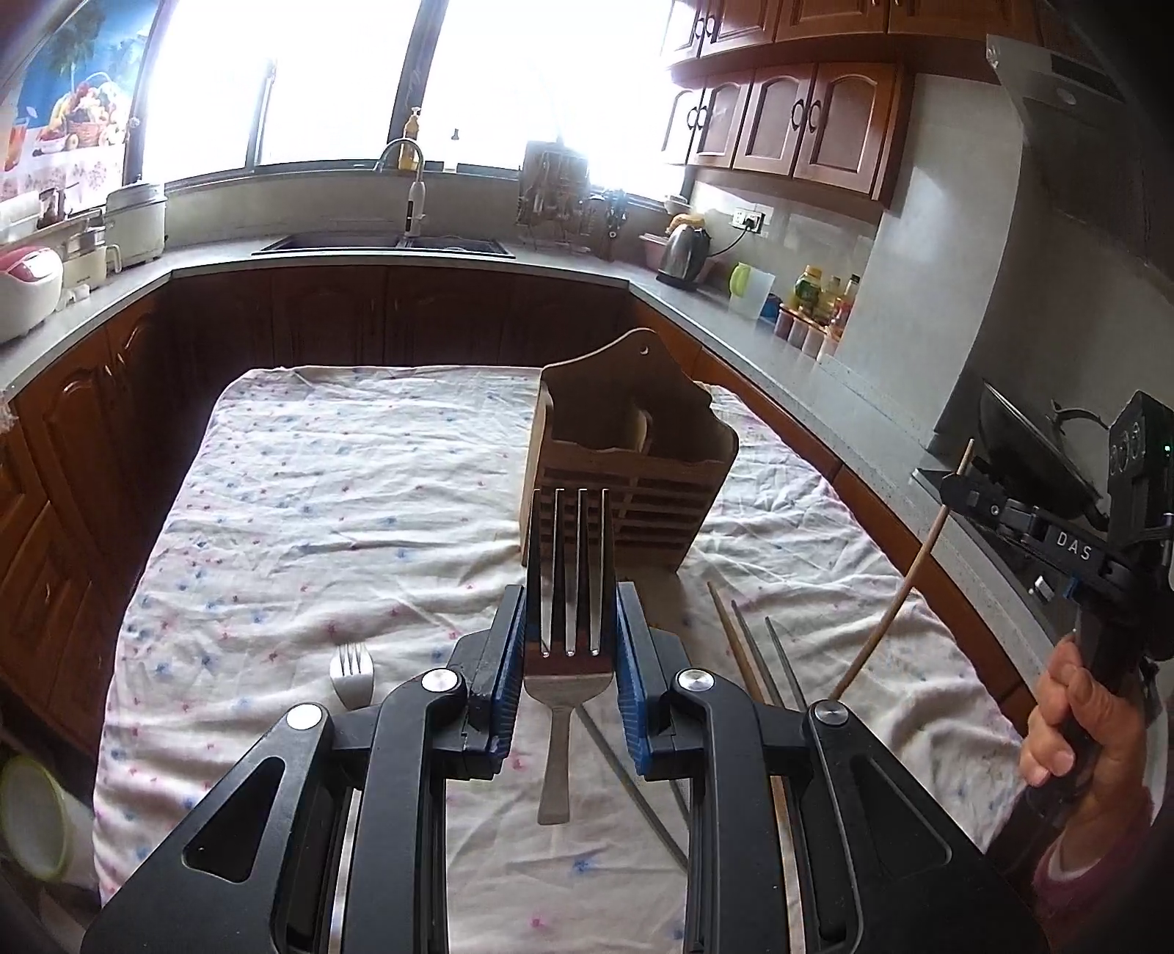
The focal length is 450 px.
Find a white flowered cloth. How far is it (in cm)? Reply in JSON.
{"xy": [344, 505], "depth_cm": 36.7}
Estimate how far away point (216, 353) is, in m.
1.030
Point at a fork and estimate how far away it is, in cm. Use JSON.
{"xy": [564, 677], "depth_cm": 10.6}
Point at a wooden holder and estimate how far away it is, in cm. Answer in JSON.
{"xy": [621, 422], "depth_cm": 35.7}
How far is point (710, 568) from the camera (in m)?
0.400
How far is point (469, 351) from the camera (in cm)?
130.7
